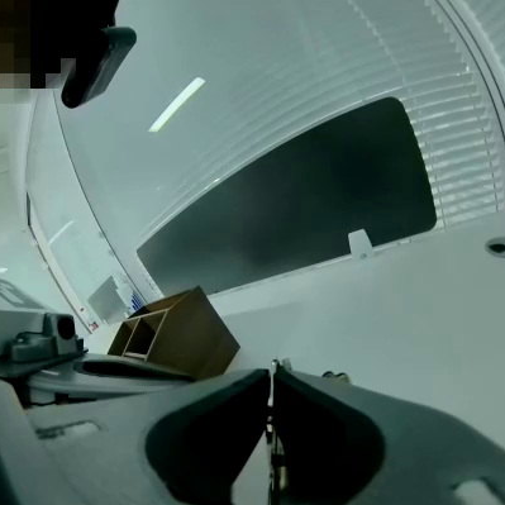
### Is the dark panel at [298, 196] more than 30 cm in width? Return a boolean.
False

